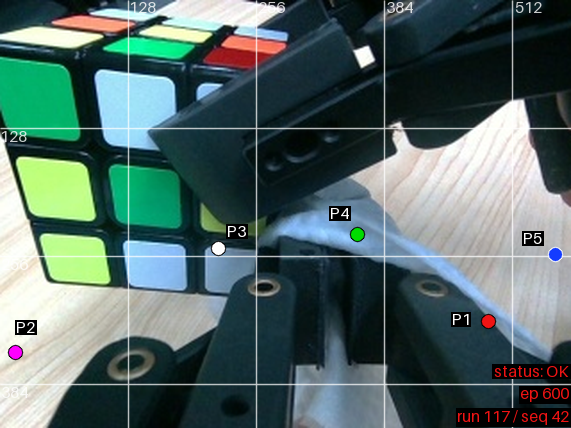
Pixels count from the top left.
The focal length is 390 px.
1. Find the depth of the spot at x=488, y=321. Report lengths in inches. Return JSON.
{"value_in": 2.9}
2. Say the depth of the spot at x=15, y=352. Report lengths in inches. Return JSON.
{"value_in": 7.5}
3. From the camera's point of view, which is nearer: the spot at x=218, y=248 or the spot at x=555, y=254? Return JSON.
{"value": "spot at x=218, y=248"}
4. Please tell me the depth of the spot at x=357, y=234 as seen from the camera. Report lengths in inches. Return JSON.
{"value_in": 3.7}
